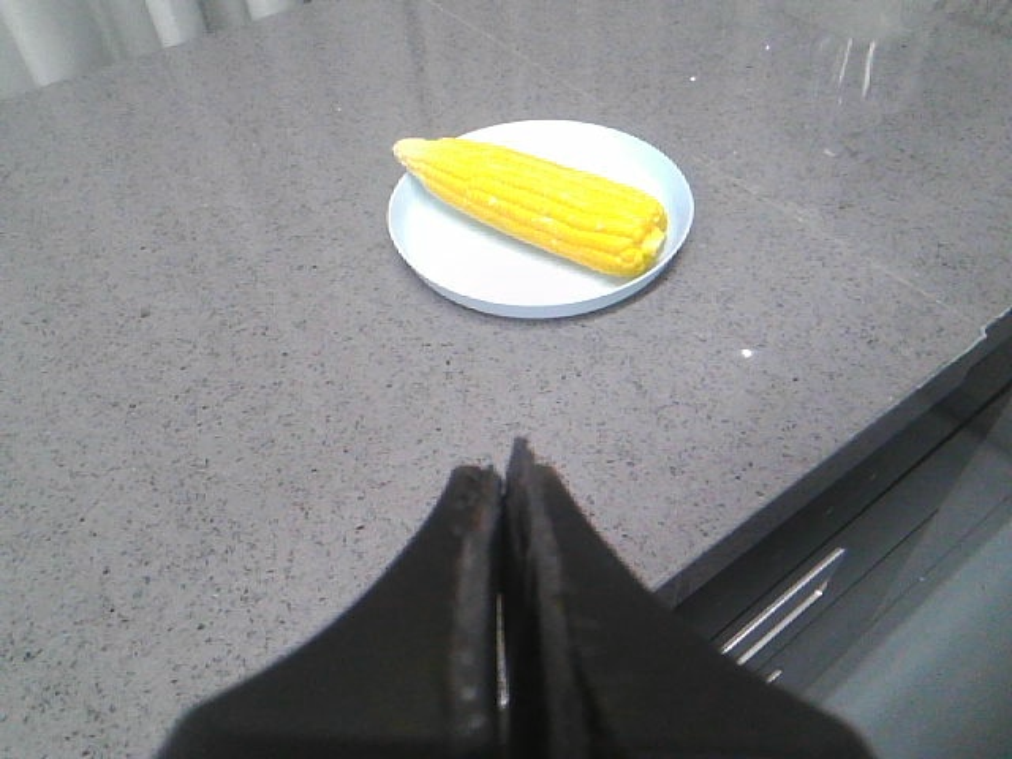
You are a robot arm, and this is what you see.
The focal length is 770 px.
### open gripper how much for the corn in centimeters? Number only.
4.7

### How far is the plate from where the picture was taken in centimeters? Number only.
44.8

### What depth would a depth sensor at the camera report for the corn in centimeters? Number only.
41.8

